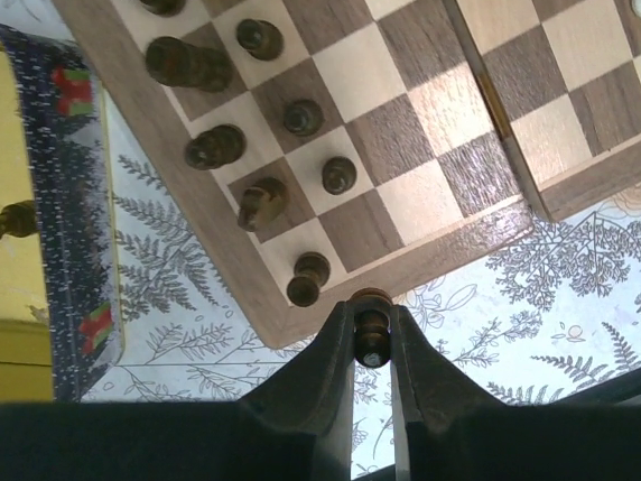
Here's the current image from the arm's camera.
Comparing how far the point at [419, 155] and the point at [625, 387] are from the camera, the farther is the point at [625, 387].
Of the point at [606, 9] and the point at [82, 70], the more remote from the camera is the point at [82, 70].
The camera is separated from the point at [360, 102] by 8.1 in.
Looking through the camera, the point at [217, 77] is about 7.9 in away.
